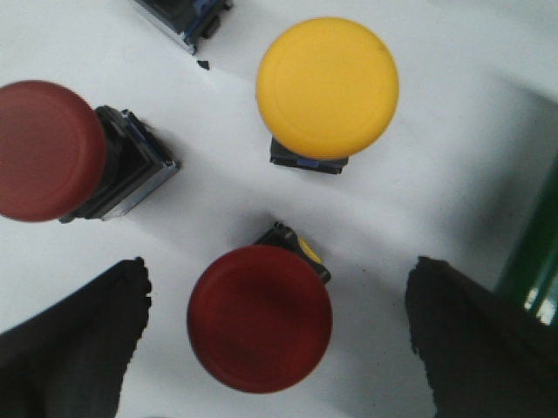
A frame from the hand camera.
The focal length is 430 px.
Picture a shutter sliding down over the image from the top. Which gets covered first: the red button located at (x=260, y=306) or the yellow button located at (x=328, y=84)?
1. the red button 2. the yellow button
2. the yellow button
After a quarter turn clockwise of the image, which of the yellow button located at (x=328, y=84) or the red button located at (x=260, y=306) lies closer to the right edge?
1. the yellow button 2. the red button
1. the yellow button
